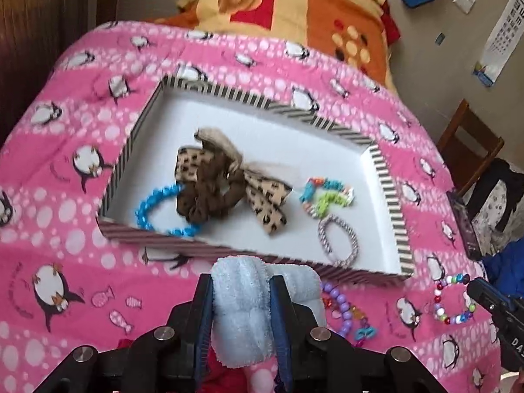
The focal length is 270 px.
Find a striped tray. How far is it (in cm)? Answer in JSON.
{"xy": [303, 144], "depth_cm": 35.7}
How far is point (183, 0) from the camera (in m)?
0.521
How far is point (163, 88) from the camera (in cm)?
31.7
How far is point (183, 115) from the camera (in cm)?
32.0
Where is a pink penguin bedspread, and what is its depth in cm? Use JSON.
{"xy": [38, 286], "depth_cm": 17.6}
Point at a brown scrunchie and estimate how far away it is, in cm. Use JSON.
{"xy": [200, 199], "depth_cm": 23.5}
